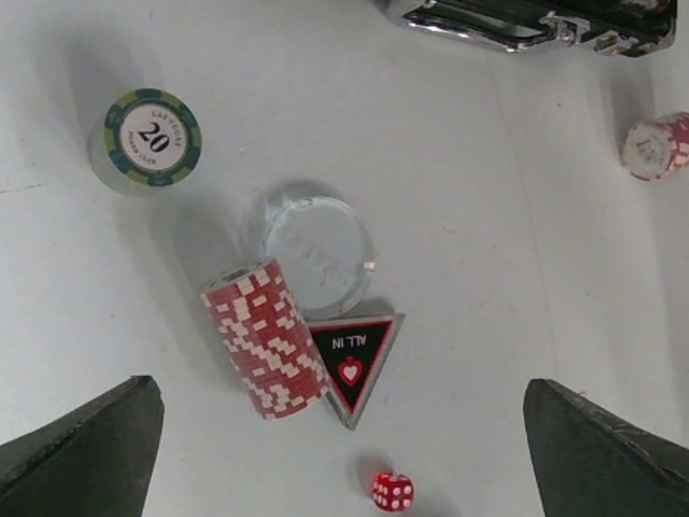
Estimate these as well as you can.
<question>Please tell me the depth of the red die as seen from the camera. A rough figure will do.</question>
<answer>Around 356 mm</answer>
<question>Distance from the jaw tips to the triangular dealer token along the approach axis? A rough figure will do.</question>
<answer>Around 127 mm</answer>
<question>Which way should the end effector shift to line up with the red die, left or right?</question>
<answer>Right</answer>
